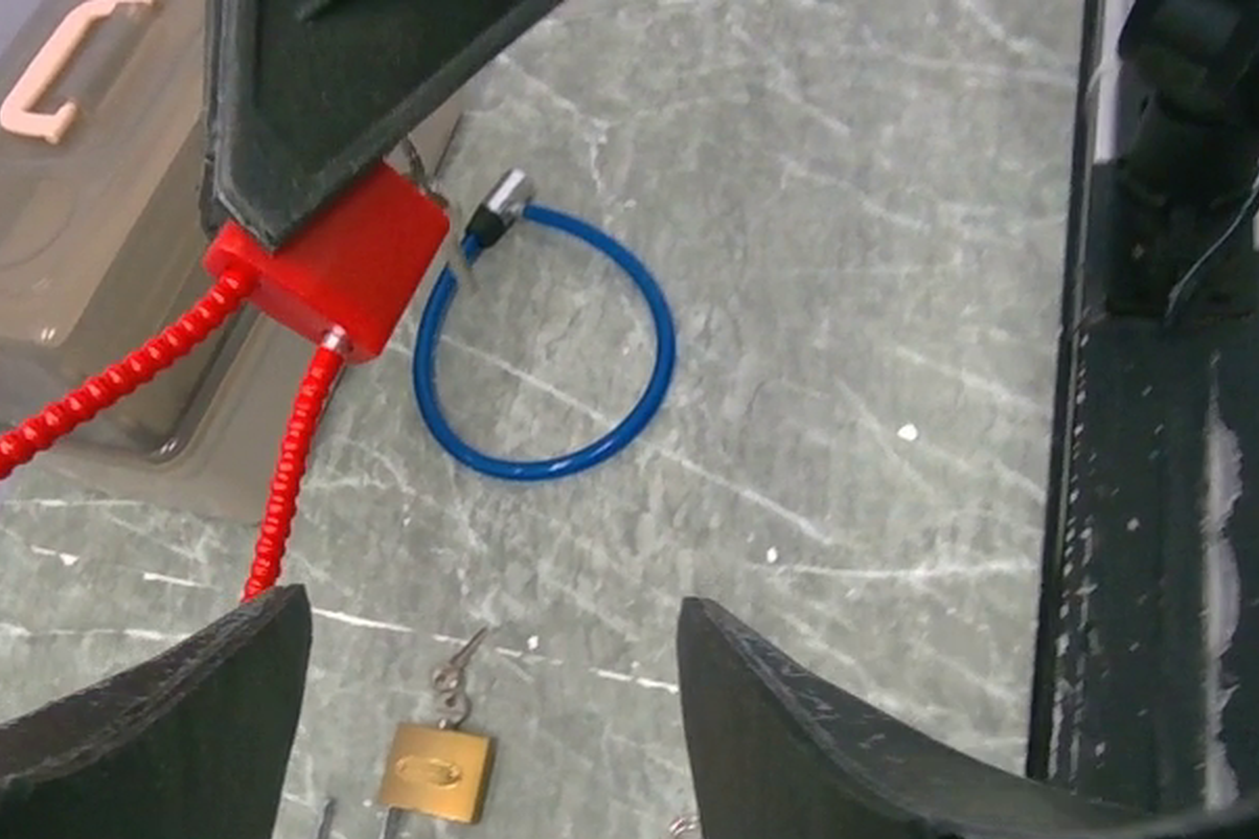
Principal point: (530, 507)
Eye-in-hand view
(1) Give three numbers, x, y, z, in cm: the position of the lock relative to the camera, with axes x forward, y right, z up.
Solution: (48.7, -5.0, -13.7)
